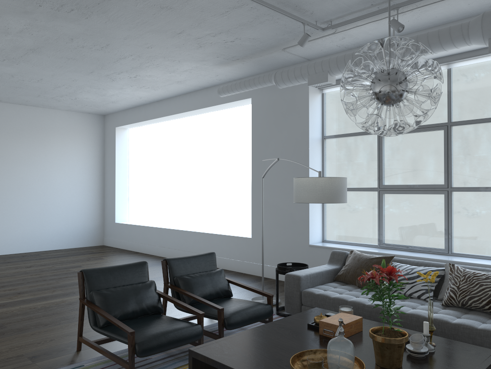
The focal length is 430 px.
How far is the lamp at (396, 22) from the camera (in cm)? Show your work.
Edges: (397, 9), (404, 28)
Actual span ≈ 20.1 cm
Span in pixels = sqrt((404 - 397)^2 + (28 - 9)^2) = 20 px
Distance = focal length * actual span / span in pixels = 430 * 20.1 / 20 = 432.1 cm
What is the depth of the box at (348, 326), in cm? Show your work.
Edges: (319, 326), (362, 324)
Actual span ≈ 29.4 cm
Span in pixels = sqrt((362 - 319)^2 + (326 - 324)^2) = 43 px
Distance = focal length * actual span / span in pixels = 430 * 29.4 / 43 = 294.0 cm
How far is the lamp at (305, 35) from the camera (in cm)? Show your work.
Edges: (305, 23), (298, 45)
Actual span ≈ 23.9 cm
Span in pixels = sqrt((305 - 298)^2 + (45 - 23)^2) = 23 px
Distance = focal length * actual span / span in pixels = 430 * 23.9 / 23 = 446.8 cm
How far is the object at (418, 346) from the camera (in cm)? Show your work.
Edges: (417, 333), (417, 357)
Actual span ≈ 14.1 cm
Span in pixels = 357 - 333 = 24 px
Distance = focal length * actual span / span in pixels = 430 * 14.1 / 24 = 252.6 cm
